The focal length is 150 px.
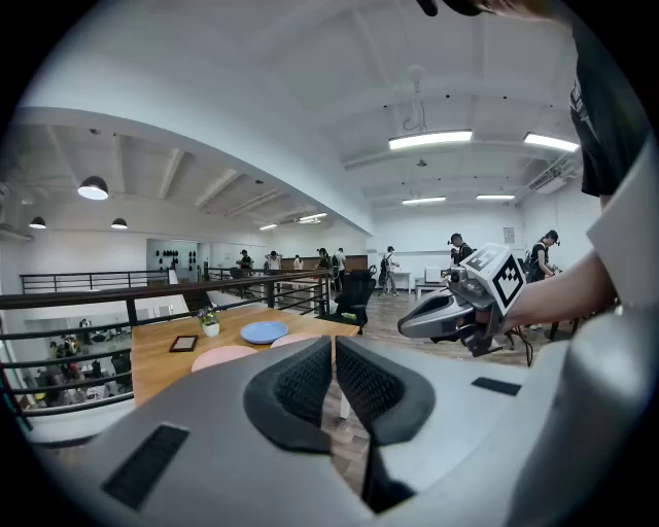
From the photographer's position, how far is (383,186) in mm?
4376

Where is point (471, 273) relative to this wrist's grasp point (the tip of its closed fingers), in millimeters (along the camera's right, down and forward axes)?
(196, -39, 69)

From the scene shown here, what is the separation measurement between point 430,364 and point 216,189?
17.977ft

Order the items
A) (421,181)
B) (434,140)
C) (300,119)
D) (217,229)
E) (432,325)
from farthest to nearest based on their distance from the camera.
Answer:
(217,229) → (421,181) → (300,119) → (434,140) → (432,325)

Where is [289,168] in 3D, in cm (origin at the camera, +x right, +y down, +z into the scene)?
(-52.5, -126.6, 184.4)

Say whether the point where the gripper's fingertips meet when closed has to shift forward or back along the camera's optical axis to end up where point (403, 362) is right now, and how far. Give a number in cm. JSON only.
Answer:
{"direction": "back", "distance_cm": 4.9}

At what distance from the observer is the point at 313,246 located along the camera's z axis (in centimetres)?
626.4

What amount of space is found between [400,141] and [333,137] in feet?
4.67

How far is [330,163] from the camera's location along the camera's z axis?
110.15 inches

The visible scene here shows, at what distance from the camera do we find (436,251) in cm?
498.3

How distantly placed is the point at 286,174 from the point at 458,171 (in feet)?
14.43

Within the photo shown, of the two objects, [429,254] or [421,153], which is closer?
[421,153]

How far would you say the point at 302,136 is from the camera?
2.03 m

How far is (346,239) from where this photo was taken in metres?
6.06

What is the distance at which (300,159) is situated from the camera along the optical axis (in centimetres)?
201.9

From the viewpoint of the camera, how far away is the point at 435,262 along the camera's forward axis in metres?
5.01

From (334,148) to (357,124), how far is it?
2.597 feet

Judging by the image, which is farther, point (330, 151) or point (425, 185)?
point (425, 185)

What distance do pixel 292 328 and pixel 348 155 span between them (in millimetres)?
3653

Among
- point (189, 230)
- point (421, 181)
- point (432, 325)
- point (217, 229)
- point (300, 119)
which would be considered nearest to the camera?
point (432, 325)

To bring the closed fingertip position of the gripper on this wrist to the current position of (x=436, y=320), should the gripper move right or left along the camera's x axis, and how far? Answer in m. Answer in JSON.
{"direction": "right", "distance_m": 0.127}

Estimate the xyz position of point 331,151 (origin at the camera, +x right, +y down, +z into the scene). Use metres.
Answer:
(0.032, -2.335, 2.839)

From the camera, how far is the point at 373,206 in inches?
220.19

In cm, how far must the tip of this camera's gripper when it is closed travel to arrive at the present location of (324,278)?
282.7

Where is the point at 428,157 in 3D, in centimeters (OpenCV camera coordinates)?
(230.8, -246.1, 284.7)

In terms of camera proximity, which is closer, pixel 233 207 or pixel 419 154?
pixel 419 154

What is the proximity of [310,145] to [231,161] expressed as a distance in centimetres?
155.2
